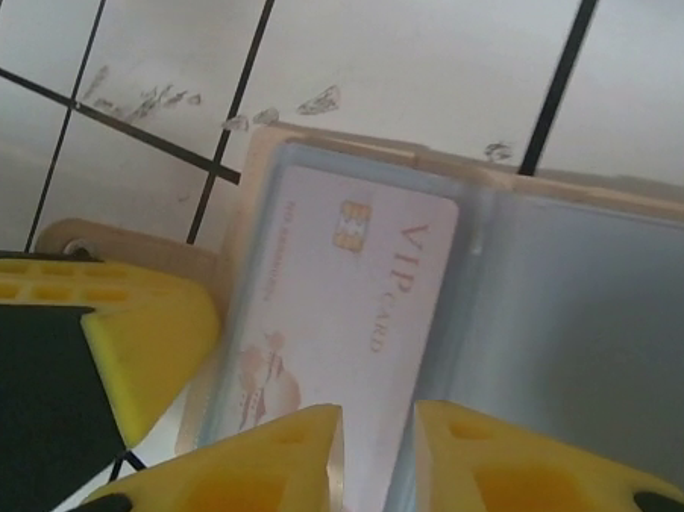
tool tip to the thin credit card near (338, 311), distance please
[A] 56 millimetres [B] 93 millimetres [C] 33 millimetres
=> [A] 56 millimetres
